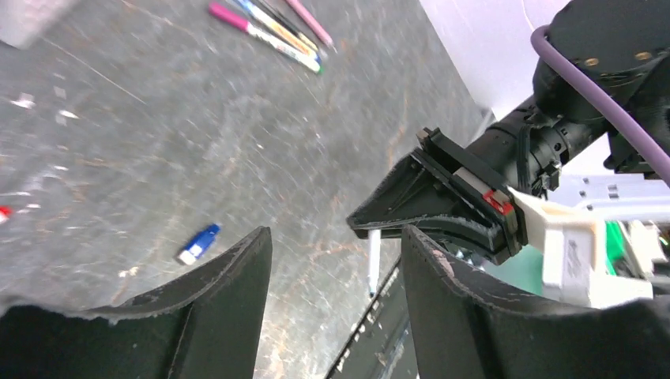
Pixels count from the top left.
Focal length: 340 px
Where is the white pen near (x=375, y=233) left-right relative to the gripper fingers, and how far?
1. right: 3.1cm
2. left: 3.1cm

1

Where is the red pen cap near (x=224, y=17) left-right relative to the gripper fingers, and how far?
1. left: 11.6cm
2. right: 11.6cm

1

